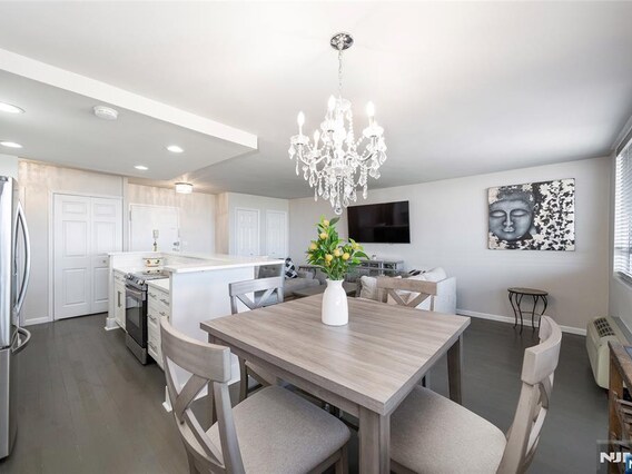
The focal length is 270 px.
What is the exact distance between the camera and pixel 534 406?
0.82 meters

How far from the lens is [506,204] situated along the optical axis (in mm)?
4204

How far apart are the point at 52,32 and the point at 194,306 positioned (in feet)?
6.28

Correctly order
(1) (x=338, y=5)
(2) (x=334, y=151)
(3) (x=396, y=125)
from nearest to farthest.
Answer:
(1) (x=338, y=5) → (2) (x=334, y=151) → (3) (x=396, y=125)

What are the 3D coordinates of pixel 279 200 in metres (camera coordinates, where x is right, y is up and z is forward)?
(-0.98, 0.97, 7.31)

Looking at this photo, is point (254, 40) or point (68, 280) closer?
point (254, 40)

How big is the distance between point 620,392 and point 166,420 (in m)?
2.57

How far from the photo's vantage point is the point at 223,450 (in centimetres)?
82

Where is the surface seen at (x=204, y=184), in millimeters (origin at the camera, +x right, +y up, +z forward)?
(-2212, 1043, 5364)

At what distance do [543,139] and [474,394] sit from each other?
267 centimetres

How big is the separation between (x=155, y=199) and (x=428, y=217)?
17.9 ft

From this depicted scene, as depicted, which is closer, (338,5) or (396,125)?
(338,5)

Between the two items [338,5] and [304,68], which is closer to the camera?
[338,5]

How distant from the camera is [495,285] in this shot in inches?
171

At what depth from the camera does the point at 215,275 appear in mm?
2465

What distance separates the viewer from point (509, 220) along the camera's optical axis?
4181 mm

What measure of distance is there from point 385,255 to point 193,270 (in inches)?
167

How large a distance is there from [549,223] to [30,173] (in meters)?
7.41

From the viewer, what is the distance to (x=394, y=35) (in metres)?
1.43

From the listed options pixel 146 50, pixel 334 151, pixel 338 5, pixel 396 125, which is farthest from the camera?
pixel 396 125

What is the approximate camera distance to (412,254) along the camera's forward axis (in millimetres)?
5283

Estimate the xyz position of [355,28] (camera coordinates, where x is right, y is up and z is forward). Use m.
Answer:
(0.20, 1.06, 1.39)

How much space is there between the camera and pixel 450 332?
4.64 feet
